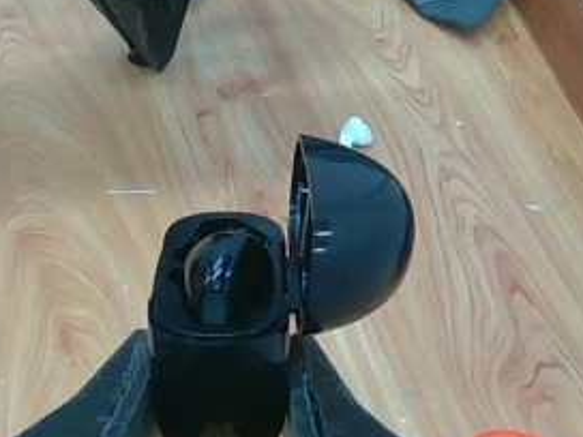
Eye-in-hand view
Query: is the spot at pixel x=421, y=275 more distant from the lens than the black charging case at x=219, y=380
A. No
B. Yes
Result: B
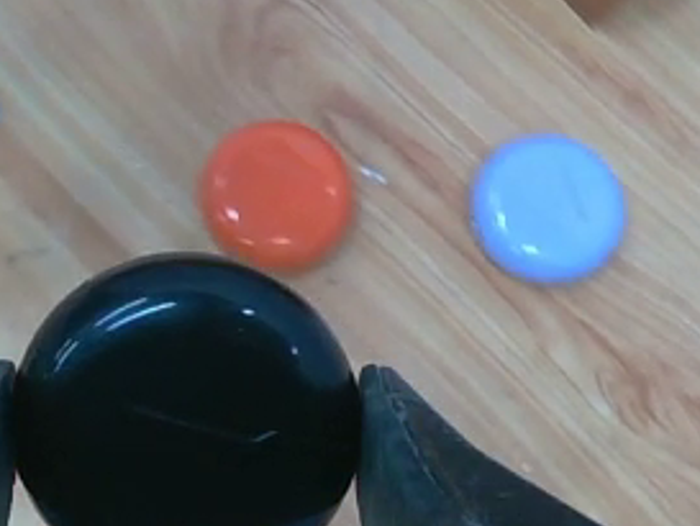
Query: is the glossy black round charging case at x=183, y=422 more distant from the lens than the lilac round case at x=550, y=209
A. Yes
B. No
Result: B
